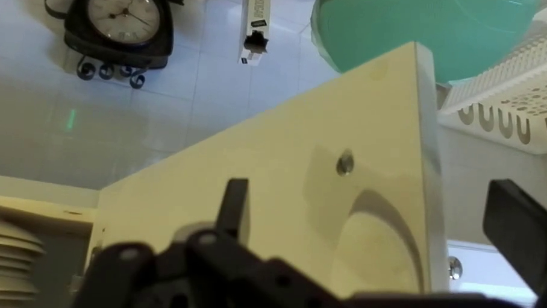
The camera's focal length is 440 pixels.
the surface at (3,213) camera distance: 0.503 meters
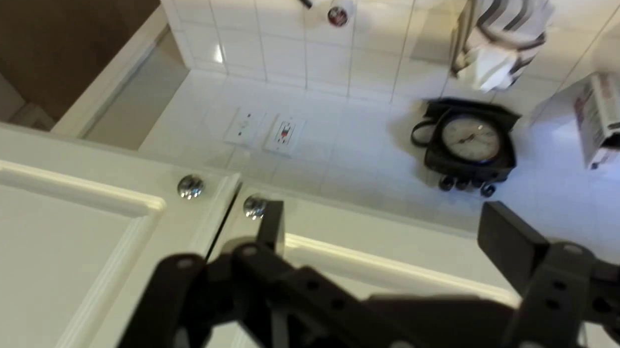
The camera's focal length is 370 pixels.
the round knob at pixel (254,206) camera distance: 0.436 meters
